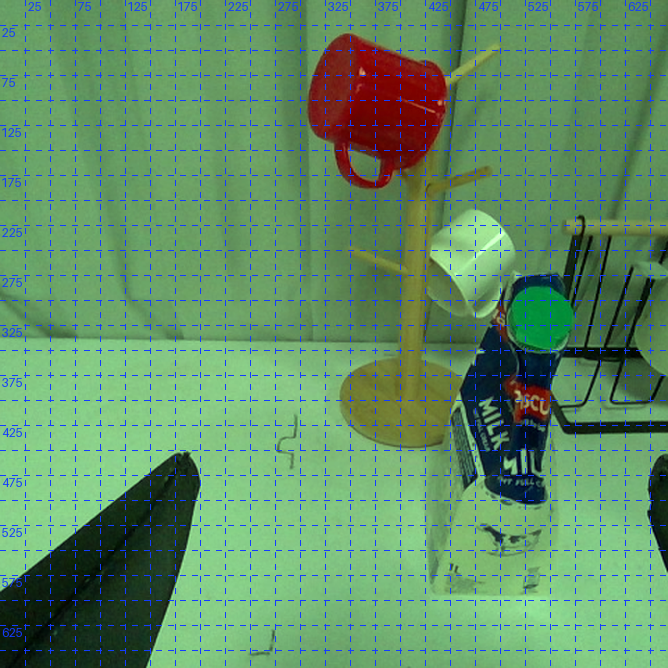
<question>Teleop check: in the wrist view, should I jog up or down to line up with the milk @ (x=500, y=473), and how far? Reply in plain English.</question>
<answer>It's 0.131 meters down.</answer>
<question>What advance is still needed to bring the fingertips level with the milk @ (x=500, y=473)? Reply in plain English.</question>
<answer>About 0.135 meters along the axis.</answer>
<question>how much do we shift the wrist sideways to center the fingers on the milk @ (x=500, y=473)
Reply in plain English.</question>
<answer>About 0.062 meters right, I think.</answer>
